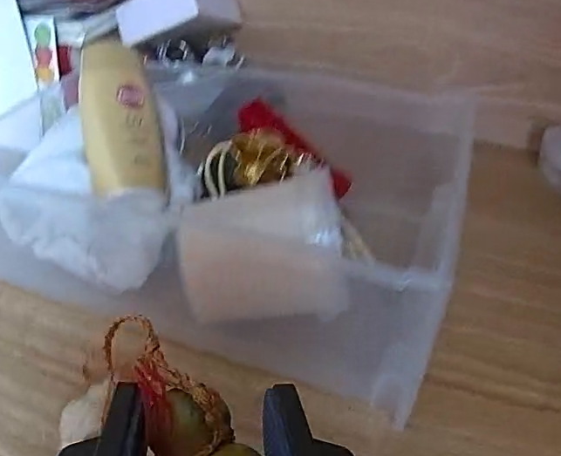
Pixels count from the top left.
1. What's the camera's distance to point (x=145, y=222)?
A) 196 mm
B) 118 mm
A
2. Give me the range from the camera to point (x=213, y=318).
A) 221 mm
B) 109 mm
A
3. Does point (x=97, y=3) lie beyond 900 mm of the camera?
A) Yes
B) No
B
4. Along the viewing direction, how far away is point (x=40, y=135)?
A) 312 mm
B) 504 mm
A
